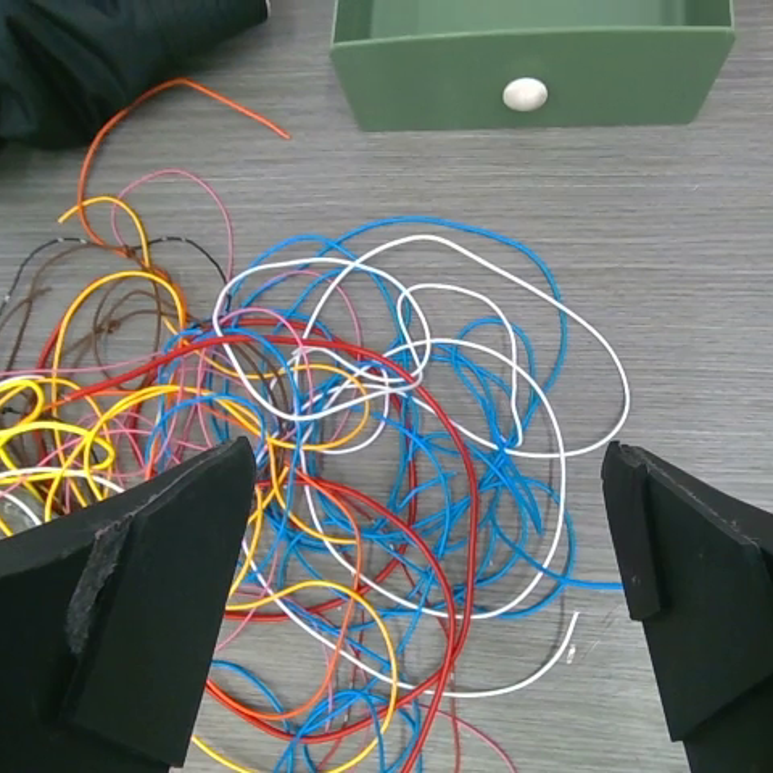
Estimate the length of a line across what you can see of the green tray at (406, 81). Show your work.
Real span ~ 18.1 cm
Edge pixels: (334, 66), (722, 66)
Apparent span = 722 - 334 = 388 px
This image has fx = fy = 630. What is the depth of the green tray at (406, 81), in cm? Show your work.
Depth = focal length * real span / apparent span = 630 * 18.1 / 388 = 29.4 cm
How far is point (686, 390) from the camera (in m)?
0.306
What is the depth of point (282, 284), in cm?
33.7
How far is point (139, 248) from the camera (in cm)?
35.1
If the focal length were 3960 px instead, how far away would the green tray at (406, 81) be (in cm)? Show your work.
Depth = focal length * real span / apparent span = 3960 * 18.1 / 388 = 184.7 cm
